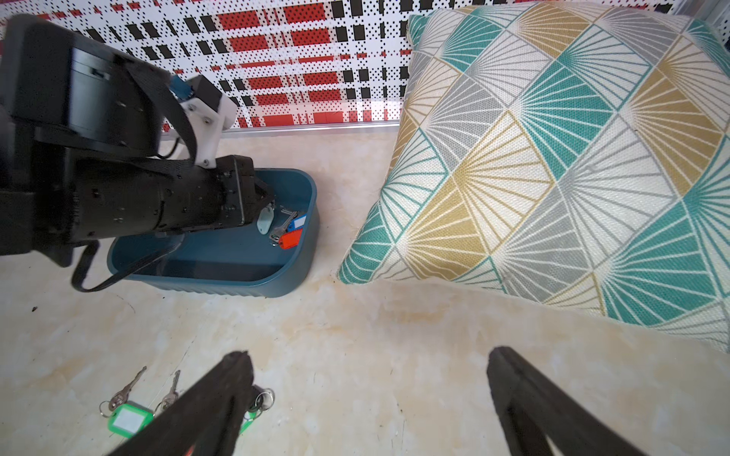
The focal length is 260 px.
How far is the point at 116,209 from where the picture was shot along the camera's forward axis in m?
0.182

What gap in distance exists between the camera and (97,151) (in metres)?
0.166

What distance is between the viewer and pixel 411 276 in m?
0.249

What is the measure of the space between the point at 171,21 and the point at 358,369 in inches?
23.56

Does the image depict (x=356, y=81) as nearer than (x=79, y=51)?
No

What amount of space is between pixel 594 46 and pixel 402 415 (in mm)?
380

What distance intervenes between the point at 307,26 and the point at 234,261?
382 millimetres

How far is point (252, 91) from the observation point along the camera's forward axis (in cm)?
53.4

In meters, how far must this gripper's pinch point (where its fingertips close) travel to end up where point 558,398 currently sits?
0.058

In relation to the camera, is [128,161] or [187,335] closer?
[128,161]

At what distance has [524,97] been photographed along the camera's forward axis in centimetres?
22.9

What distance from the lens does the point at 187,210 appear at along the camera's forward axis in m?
0.236

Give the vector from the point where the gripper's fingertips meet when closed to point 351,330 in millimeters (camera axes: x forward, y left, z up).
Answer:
(200, 19, -64)

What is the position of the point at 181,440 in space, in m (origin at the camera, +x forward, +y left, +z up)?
(0.066, 0.048, -0.052)

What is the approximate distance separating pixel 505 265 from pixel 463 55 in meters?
0.222

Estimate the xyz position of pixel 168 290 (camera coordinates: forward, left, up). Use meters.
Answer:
(0.347, 0.271, -0.084)

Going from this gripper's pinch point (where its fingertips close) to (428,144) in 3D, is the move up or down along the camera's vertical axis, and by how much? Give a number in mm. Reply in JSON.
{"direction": "up", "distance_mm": 121}

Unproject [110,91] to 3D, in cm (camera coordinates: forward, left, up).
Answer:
(16.0, 16.2, 7.8)

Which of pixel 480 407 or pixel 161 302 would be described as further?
pixel 161 302

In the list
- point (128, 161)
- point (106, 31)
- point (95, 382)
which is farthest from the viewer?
point (106, 31)

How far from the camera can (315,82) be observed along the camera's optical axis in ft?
1.678

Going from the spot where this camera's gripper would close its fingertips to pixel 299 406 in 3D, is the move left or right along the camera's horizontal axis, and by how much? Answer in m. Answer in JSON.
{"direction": "left", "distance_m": 0.070}

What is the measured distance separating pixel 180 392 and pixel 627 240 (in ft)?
1.453

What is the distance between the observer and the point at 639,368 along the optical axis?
0.249 metres

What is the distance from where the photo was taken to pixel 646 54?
23.7 cm

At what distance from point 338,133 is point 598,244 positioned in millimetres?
454

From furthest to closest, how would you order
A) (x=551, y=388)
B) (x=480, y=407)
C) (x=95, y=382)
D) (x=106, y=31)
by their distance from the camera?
(x=106, y=31) → (x=95, y=382) → (x=480, y=407) → (x=551, y=388)
